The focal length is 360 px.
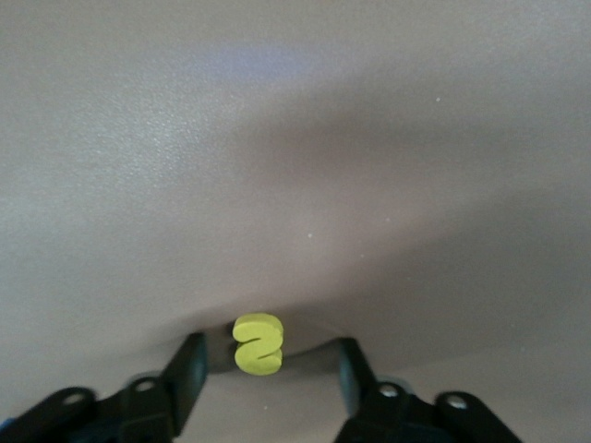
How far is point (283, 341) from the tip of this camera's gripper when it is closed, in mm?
16

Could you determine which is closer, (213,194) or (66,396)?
(66,396)

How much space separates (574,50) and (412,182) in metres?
0.07

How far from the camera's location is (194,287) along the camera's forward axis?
148 mm

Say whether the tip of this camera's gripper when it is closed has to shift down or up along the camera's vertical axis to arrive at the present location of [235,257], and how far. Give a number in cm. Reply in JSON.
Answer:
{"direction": "up", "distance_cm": 4.6}

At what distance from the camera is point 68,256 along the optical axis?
0.482 ft

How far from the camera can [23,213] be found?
14.4 centimetres

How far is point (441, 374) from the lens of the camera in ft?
0.50

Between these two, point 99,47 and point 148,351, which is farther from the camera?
point 148,351

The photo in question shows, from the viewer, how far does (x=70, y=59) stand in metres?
0.13

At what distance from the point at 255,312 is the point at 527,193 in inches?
4.57

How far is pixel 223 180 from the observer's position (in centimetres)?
13.7

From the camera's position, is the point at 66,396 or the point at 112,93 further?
the point at 112,93

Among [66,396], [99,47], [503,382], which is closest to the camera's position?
[66,396]

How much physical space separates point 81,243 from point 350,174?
0.368 feet

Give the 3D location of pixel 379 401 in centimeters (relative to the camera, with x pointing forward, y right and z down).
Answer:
(10.6, 2.4, 5.3)

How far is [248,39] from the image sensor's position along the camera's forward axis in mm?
125

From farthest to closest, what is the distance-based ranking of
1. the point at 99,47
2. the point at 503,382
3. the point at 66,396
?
the point at 503,382 → the point at 99,47 → the point at 66,396

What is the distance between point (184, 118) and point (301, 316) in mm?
91

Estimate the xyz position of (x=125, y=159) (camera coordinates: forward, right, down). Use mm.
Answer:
(137, -66, -25)

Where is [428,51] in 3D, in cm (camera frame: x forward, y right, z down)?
(12.3, 4.5, -6.0)

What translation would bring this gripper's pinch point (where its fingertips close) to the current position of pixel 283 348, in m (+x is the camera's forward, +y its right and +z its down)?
(-0.011, 0.004, -0.006)

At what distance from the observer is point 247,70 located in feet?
0.42

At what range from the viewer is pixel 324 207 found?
0.452 ft

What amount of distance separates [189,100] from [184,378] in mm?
102

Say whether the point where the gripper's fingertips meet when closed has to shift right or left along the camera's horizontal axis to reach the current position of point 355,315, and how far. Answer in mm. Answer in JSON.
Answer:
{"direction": "right", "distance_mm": 35}

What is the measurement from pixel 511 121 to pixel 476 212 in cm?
3.5
